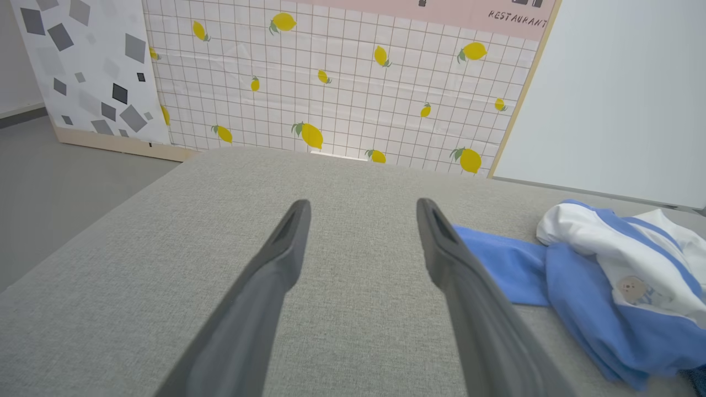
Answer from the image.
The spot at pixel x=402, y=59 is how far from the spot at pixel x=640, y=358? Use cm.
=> 83.8 cm
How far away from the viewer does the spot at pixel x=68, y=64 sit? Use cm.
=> 90.7 cm
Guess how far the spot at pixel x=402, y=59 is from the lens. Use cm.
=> 83.0 cm
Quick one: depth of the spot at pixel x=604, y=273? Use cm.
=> 23.9 cm
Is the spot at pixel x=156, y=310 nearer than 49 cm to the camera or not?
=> yes
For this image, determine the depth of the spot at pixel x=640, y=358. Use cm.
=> 17.6 cm
